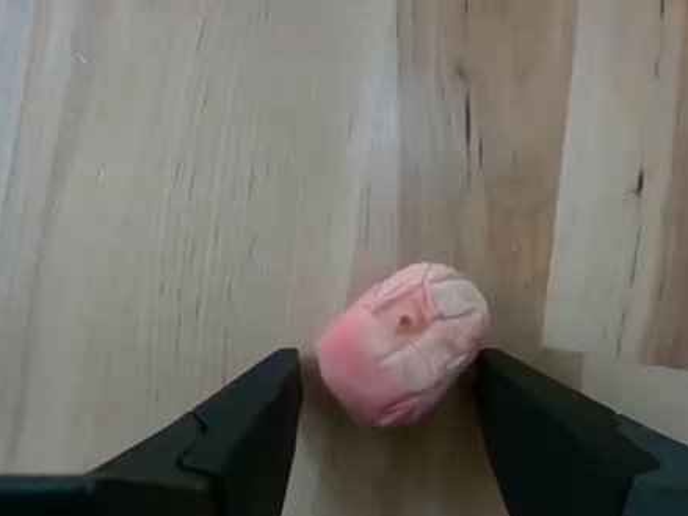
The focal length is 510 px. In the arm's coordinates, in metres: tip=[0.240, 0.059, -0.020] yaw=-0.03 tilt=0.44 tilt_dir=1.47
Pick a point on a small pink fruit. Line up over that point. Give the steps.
Small pink fruit: pixel (403, 341)
Spot straight below the gripper: (396, 375)
Offset right in the image ~ 0.000 m
Offset up in the image ~ 0.008 m
Image right, in the arm's axes = (cos(yaw), sin(yaw)) = (cos(-0.03), sin(-0.03)) = (1.000, -0.030)
Image up, in the arm's axes = (-sin(yaw), cos(yaw)) = (0.030, 1.000)
Move = offset right * image right + offset up * image up = 0.000 * (1.000, -0.030) + 0.008 * (0.030, 1.000) = (0.000, 0.008) m
Target = tip + move = (0.240, 0.059) + (0.000, 0.008) = (0.240, 0.067) m
Length of the move = sqrt(0.000**2 + 0.008**2) = 0.008 m
Lined up before the move (within 0.02 m)? 0.008 < 0.02, so yes
